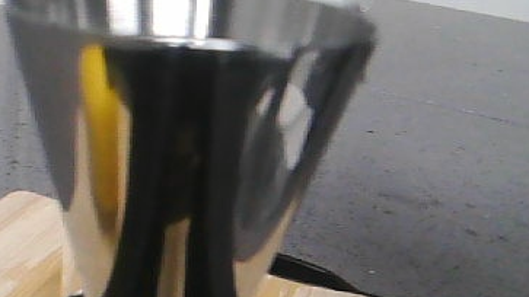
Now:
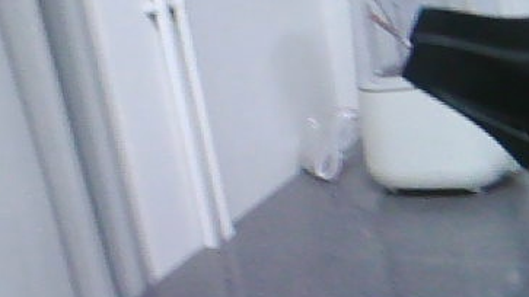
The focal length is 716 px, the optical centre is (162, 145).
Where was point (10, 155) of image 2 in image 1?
out of view
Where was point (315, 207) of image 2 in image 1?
hidden
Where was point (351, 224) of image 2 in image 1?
hidden
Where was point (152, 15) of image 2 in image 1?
out of view
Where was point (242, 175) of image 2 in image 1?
out of view
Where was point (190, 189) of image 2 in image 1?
out of view
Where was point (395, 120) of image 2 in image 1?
out of view
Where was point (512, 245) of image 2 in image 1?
hidden
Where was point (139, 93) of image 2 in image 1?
out of view
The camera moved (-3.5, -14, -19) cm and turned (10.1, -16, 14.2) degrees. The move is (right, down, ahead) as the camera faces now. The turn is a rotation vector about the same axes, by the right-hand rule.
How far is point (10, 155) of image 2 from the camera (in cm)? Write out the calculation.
In image 1: out of view, so can't triangulate
Depth by eye ≈ 76.8 cm
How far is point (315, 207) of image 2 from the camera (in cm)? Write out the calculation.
In image 1: hidden, so can't triangulate
Depth by eye ≈ 111.0 cm
